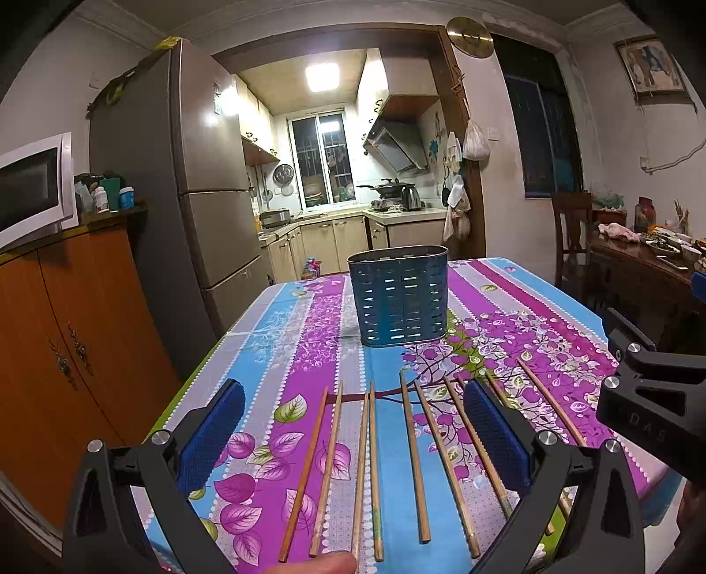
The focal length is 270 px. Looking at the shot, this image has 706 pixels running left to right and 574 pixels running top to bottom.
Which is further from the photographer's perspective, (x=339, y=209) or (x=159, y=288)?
(x=339, y=209)

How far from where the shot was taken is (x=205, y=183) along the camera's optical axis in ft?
2.785

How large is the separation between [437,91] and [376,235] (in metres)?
1.323

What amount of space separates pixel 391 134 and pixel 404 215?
90.3cm

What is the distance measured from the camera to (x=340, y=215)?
3.099 m

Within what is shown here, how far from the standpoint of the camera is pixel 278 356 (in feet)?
1.490

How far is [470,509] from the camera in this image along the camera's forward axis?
16.5 cm

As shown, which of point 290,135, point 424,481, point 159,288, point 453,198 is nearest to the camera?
point 424,481

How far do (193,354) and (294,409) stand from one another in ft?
2.842

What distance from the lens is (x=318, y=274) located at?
3.177m

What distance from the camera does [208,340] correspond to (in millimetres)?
947

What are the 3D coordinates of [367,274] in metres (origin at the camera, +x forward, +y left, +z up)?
(0.393, -0.022, 0.038)

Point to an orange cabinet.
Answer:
[65,353]

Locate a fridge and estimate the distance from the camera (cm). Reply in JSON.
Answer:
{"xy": [194, 199], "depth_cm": 78.2}

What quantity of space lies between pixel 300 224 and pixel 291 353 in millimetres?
2862

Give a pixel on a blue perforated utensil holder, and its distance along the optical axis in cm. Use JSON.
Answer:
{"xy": [400, 301], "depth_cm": 40.3}

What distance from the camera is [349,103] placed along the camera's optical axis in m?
2.986

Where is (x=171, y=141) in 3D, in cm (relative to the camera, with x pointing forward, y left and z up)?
(67.6, 63.6, 56.1)

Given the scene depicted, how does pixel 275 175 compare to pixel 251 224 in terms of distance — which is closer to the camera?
pixel 251 224

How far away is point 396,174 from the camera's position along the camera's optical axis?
123.77 inches
